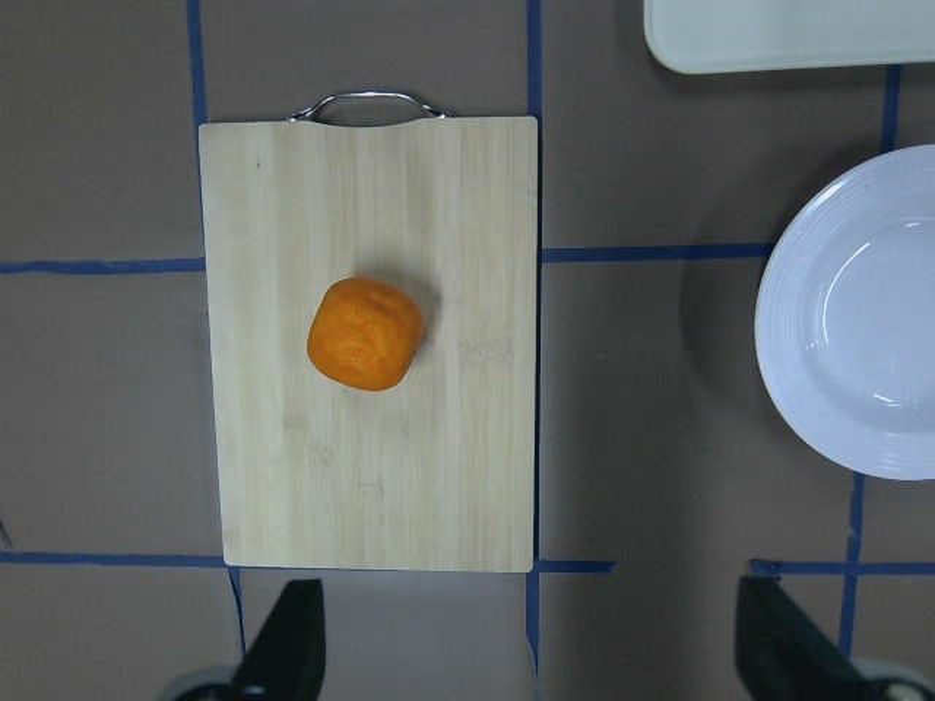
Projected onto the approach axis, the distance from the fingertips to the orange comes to 0.26m.
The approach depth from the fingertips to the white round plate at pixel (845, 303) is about 0.33m.
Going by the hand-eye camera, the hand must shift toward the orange up.
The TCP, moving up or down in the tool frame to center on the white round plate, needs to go 0.06m up.
